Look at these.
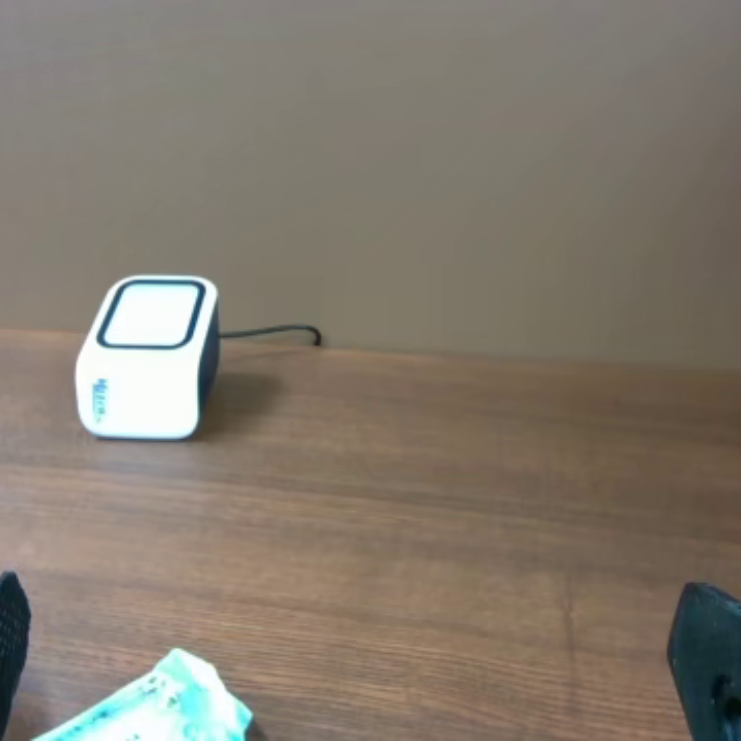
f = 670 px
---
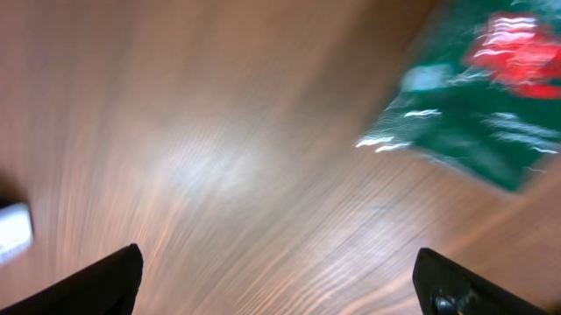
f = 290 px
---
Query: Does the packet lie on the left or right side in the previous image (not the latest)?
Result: left
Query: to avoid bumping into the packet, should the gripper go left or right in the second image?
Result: left
